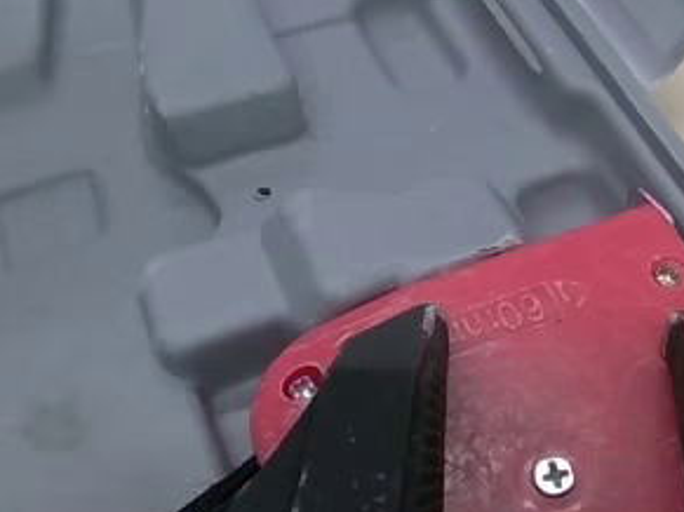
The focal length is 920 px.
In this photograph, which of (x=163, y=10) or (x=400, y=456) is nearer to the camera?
(x=400, y=456)

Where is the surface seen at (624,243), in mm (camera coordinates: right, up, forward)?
(35, 2, 109)

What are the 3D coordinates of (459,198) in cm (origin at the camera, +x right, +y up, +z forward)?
(1.6, 0.8, 12.1)

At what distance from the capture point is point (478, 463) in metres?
0.10

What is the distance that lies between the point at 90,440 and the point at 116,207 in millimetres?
36

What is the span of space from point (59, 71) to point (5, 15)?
16 millimetres

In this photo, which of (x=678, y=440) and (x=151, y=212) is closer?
(x=678, y=440)

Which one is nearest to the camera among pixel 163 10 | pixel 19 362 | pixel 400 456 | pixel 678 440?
pixel 400 456

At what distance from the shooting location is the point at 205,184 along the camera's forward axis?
5.29 inches

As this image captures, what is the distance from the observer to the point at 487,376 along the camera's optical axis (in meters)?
0.10

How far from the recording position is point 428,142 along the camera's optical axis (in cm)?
13.5

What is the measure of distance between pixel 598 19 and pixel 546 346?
5.6cm

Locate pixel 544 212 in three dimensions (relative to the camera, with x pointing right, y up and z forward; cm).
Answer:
(2.8, 0.6, 12.7)

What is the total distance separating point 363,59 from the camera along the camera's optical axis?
14.7cm

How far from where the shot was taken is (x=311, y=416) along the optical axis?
0.254ft

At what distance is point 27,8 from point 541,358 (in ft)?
0.35

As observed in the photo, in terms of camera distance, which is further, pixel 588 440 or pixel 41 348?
pixel 41 348

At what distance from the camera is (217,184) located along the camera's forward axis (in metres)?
0.13

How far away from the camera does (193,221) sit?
0.435ft

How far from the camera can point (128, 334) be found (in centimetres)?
12.2

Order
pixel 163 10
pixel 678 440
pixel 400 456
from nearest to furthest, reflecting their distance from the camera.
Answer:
pixel 400 456 < pixel 678 440 < pixel 163 10

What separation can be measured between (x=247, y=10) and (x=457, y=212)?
0.163 ft
